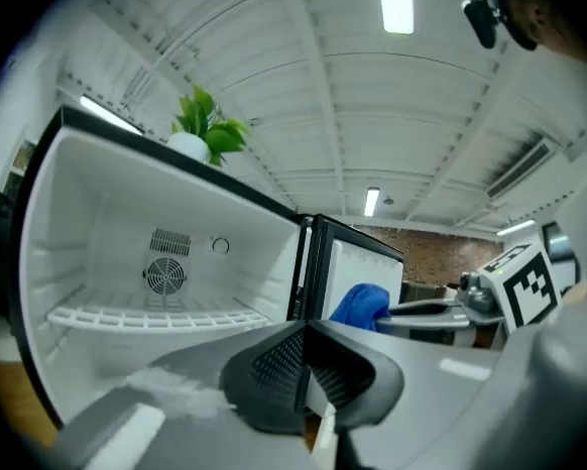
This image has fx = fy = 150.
Tell me the distance from the viewpoint to point (381,301). [millimetres] Number only. 124
How long would a straight line from point (311,183) to point (199,225) be, in millimetres? Number only. 3101
Point (343,145) and point (332,264): distance, in millimetres? Number only. 2346
What's the camera's distance to point (332,264), in millimetres? Number only. 258
Which one's further back, point (311,183) or point (343,145)? point (311,183)
